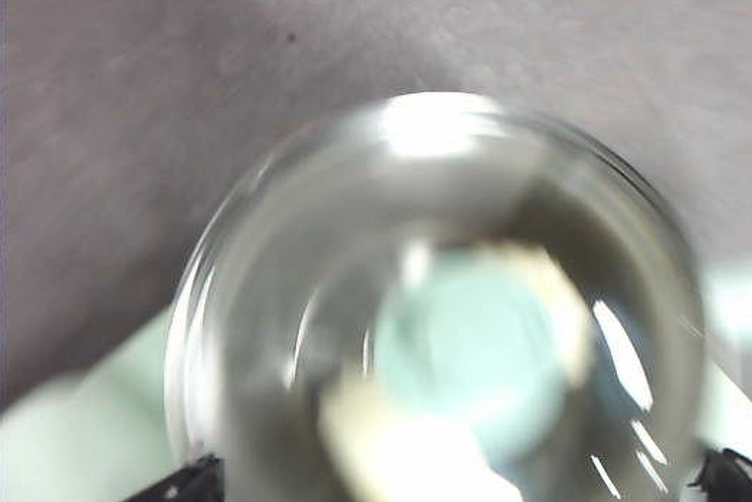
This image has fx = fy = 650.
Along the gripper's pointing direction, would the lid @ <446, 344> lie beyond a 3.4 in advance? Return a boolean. False
